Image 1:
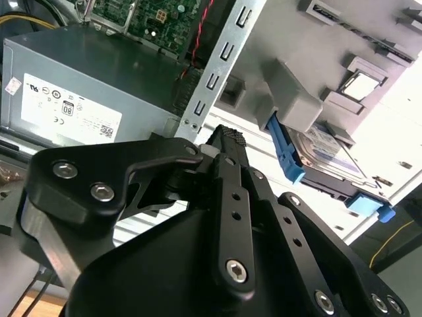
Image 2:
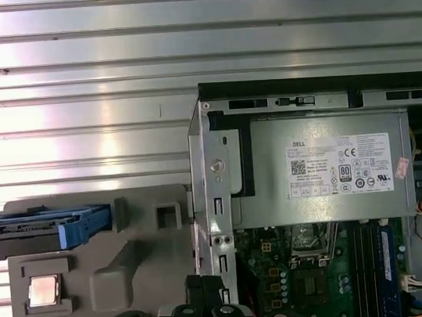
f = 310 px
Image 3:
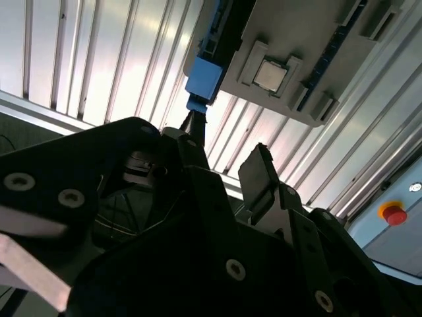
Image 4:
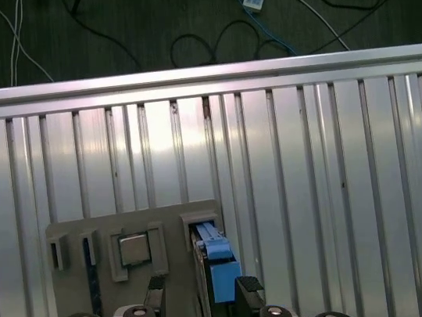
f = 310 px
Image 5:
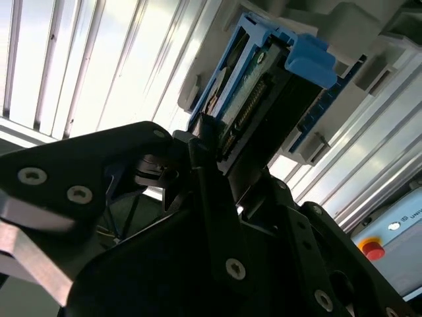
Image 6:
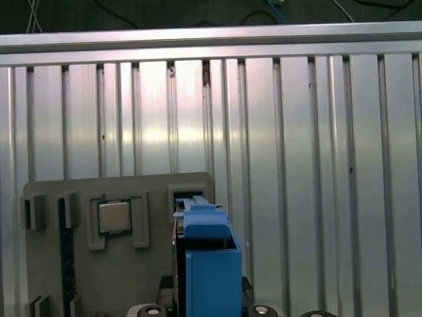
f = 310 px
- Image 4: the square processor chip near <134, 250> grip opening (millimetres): 32
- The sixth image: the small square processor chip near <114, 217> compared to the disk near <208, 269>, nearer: disk
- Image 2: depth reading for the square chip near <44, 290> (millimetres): 353
